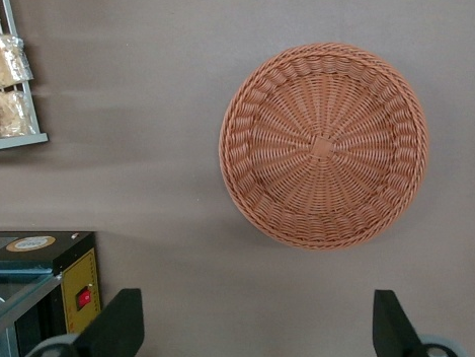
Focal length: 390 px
With respect to the fingers, the basket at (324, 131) is located on the right.
Pointing the TCP at the basket means moving it in the image up.
The fingertips would draw level with the basket after a forward move of 0.435 m.
